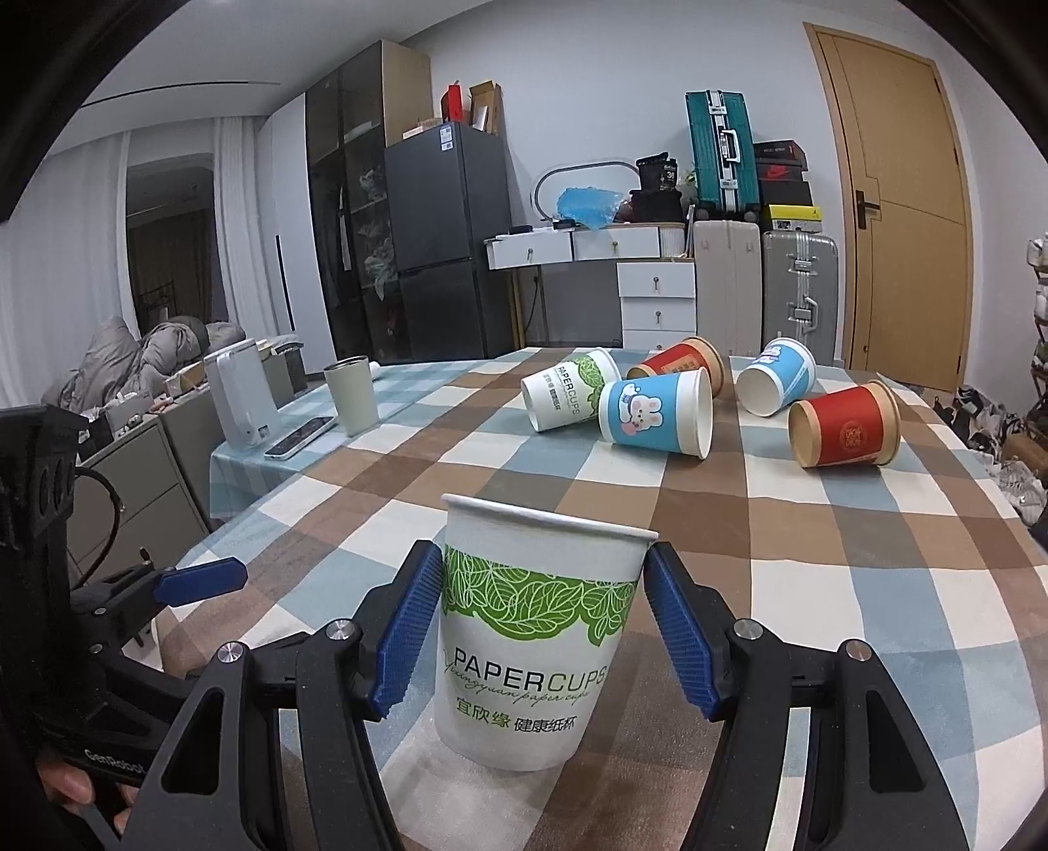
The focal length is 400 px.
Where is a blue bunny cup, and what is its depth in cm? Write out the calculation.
Position in the image: (660, 412)
Edges: (654, 376), (656, 450)
Span in pixels = sqrt((656 - 654)**2 + (450 - 376)**2) = 74 px
Physical span ~ 5.8 cm
Distance = focal length * physical span / span in pixels = 400 * 5.8 / 74 = 31.4 cm
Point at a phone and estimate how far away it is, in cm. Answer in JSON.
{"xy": [303, 435], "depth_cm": 70.3}
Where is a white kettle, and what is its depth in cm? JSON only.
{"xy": [242, 394], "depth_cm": 65.7}
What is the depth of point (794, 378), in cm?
35.2
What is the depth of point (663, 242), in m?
1.558
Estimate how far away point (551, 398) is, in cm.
36.4
